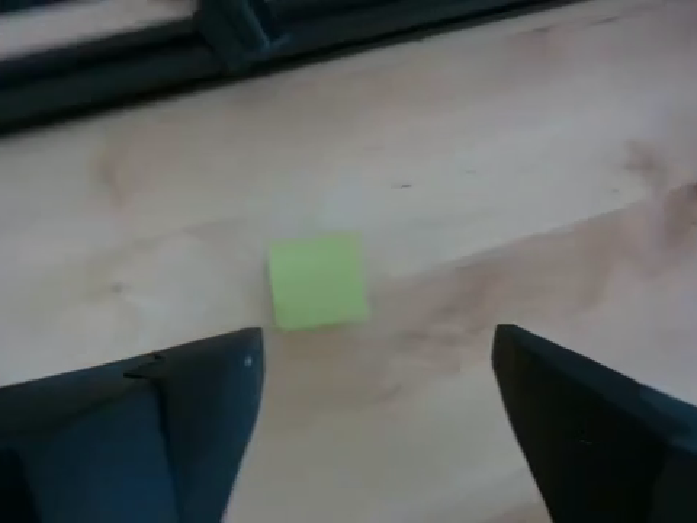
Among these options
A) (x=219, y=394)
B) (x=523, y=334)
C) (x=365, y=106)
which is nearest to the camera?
(x=219, y=394)

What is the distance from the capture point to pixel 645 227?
21.2 cm

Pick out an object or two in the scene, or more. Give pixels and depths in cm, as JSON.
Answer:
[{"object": "light green cube", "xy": [320, 284], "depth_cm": 15.6}]

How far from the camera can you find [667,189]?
216 millimetres

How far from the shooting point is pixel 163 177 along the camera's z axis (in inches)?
7.09

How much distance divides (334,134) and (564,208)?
104mm

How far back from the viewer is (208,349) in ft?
0.291

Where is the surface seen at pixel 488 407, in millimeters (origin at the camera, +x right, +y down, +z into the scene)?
(57, 59, 191)

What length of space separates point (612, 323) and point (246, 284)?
156mm

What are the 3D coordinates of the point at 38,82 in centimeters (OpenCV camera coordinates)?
(-10.9, -6.3, 16.2)

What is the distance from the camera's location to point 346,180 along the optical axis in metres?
0.192

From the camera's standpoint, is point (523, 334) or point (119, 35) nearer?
point (523, 334)

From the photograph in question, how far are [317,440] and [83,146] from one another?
0.144 metres

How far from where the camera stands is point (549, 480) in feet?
0.279

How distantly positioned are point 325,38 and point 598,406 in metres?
0.165

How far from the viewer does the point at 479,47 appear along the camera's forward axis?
20.8 centimetres

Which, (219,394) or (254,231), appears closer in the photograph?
(219,394)

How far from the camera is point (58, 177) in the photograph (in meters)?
0.174
